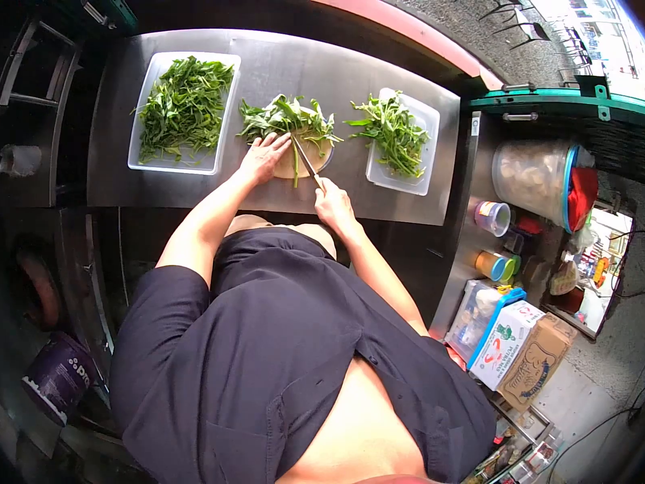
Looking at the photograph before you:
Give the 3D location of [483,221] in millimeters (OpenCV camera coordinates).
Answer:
(707, -89, 920)

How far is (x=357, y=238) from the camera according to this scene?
50.4 cm

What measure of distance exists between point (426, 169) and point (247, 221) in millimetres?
675

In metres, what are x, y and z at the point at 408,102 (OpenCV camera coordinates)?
(0.314, -0.506, 0.760)

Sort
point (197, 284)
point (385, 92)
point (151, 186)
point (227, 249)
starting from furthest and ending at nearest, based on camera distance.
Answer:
1. point (385, 92)
2. point (151, 186)
3. point (227, 249)
4. point (197, 284)

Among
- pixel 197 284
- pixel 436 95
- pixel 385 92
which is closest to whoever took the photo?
pixel 197 284

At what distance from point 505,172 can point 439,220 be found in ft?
1.303

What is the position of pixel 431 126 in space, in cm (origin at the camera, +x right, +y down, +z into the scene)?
(42.1, -44.2, 81.4)

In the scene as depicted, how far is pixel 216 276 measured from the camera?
0.447 m

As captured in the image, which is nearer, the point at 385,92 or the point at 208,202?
the point at 208,202

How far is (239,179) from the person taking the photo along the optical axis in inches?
20.26

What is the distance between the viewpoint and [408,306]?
1.542 feet

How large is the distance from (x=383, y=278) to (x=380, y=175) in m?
0.454

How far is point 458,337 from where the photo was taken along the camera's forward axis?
111.7 centimetres

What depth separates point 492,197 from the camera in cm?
95.7

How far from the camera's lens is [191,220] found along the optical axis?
38.1 cm

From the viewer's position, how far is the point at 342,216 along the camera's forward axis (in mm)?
529

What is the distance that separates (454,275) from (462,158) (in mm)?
552

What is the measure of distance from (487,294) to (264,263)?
42.27 inches

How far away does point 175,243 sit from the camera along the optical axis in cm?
32.7

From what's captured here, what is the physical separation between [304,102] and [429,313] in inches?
44.71

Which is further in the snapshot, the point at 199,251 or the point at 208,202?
the point at 208,202

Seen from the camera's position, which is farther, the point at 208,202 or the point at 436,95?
the point at 436,95
